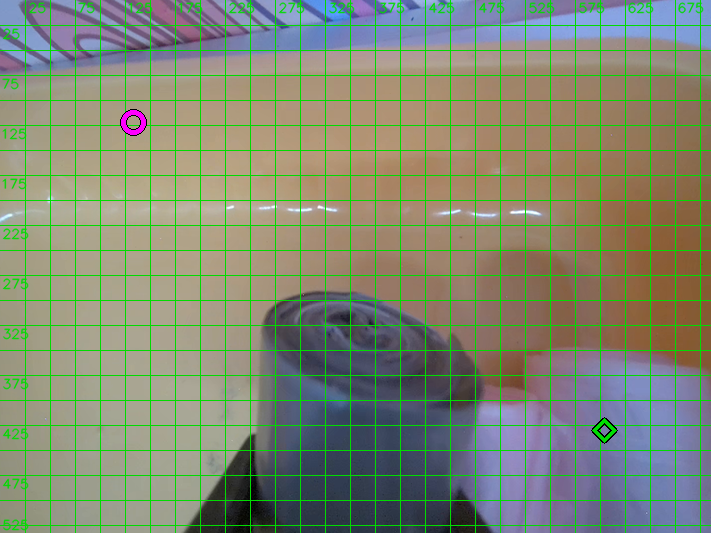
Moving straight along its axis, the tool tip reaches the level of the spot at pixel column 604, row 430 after 0.6cm.
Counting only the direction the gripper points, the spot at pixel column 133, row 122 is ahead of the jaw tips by 7.4cm.
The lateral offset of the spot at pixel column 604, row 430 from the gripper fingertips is 8.0cm right.
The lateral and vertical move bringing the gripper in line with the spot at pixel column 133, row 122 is 7.8cm left and 7.6cm up.
